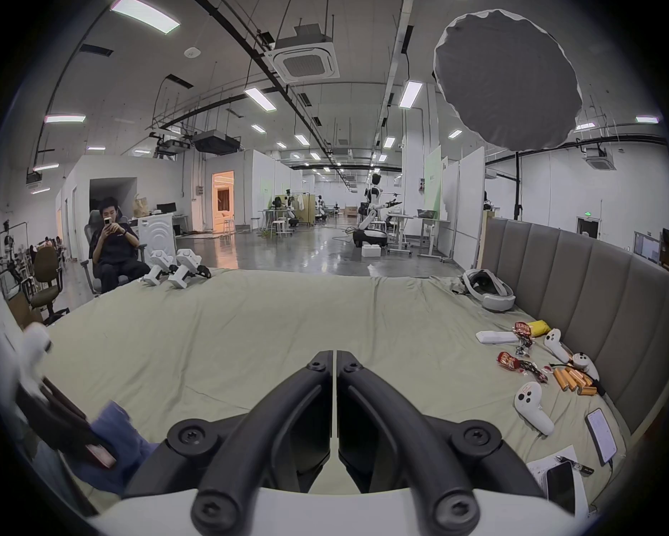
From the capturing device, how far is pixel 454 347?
45.2 cm

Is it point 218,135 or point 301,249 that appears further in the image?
point 218,135

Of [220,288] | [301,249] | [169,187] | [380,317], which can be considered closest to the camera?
[380,317]

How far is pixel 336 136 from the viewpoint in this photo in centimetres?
683.0

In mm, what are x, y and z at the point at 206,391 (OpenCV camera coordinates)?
(-251, 240, 299)

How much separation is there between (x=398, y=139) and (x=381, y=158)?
3.206ft

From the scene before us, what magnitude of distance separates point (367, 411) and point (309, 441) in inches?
1.29

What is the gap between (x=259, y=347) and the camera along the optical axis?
0.457m

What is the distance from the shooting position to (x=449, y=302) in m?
0.702

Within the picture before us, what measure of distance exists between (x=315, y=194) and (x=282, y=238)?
2.565m

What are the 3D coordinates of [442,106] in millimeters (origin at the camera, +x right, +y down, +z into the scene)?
(3433, -5119, 4521)

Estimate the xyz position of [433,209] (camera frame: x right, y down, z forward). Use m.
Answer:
(1.858, -1.104, 3.441)

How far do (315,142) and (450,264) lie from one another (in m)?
6.624

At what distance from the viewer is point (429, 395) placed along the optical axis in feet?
1.048

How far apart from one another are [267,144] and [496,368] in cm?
857.3

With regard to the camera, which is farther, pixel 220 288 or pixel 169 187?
pixel 169 187

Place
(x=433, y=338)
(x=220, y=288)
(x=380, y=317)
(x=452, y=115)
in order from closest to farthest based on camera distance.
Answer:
1. (x=433, y=338)
2. (x=380, y=317)
3. (x=220, y=288)
4. (x=452, y=115)

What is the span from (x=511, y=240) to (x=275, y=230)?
19.572 feet

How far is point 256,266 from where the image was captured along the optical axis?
10.120 ft

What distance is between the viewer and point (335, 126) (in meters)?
6.472

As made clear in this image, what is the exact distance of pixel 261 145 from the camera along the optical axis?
21.738 feet

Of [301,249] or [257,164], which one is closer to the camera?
[301,249]

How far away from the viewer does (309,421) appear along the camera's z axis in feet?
0.221
